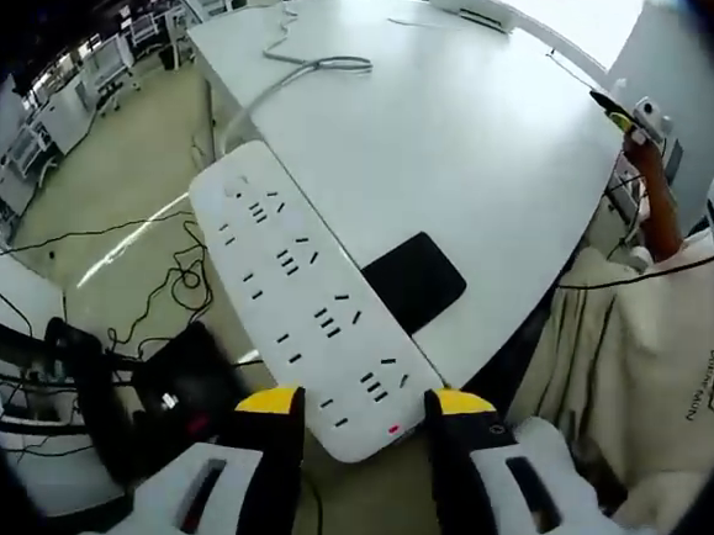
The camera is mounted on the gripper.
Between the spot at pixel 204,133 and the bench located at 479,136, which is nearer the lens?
the bench located at 479,136
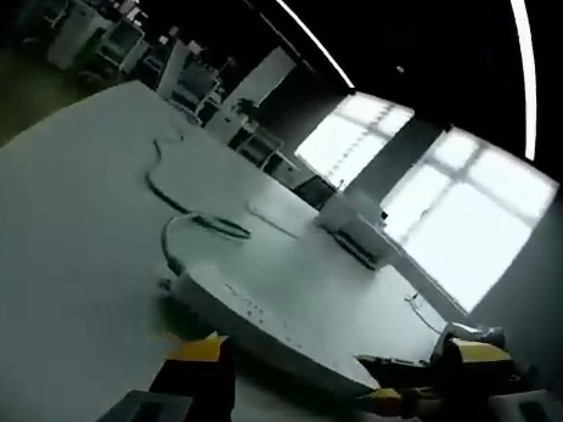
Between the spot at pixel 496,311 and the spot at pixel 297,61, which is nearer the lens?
the spot at pixel 496,311
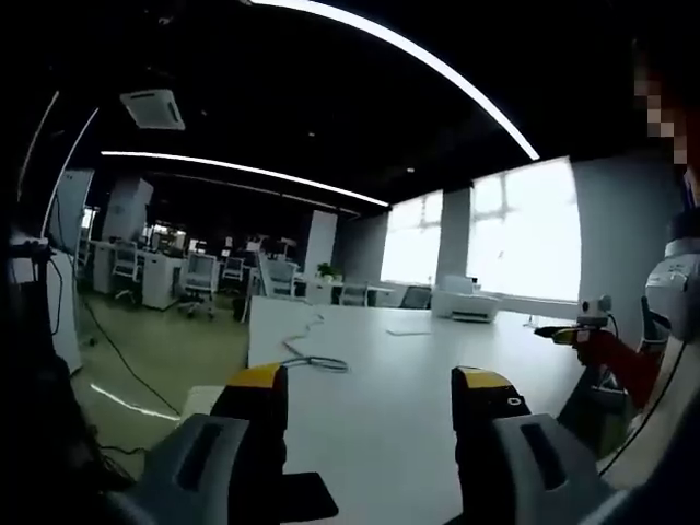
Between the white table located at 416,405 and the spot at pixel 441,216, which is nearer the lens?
the white table located at 416,405
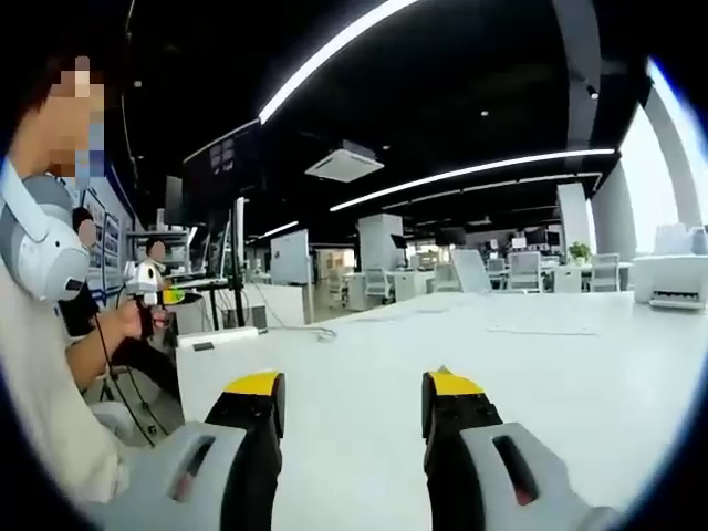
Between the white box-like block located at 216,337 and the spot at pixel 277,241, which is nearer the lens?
the white box-like block located at 216,337
